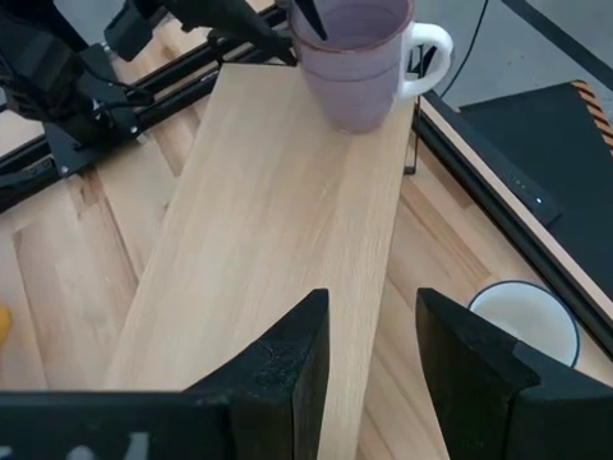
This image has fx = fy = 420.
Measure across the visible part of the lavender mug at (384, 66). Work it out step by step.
Actual size ~ 10.8 cm
Edges: (302, 66), (448, 66)
Size in the image = 448 - 302 = 146 px
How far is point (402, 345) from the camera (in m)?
0.43
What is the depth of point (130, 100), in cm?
59.2
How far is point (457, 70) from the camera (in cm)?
167.4
